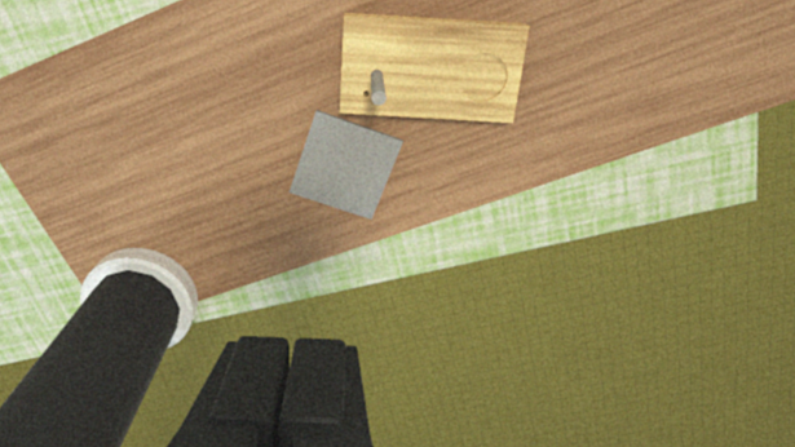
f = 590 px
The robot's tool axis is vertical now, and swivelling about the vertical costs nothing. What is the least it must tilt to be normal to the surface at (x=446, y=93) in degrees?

0

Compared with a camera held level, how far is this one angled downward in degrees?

65

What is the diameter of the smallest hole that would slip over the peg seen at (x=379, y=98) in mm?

8

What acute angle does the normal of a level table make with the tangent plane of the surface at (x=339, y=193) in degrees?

90

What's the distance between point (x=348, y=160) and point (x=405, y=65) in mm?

82

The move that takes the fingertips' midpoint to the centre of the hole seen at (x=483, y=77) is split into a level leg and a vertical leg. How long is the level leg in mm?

94

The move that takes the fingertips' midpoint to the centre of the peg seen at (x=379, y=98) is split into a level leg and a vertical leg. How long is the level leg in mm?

22

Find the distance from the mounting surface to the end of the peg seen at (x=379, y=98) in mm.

65

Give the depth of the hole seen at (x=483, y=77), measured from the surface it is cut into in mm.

4

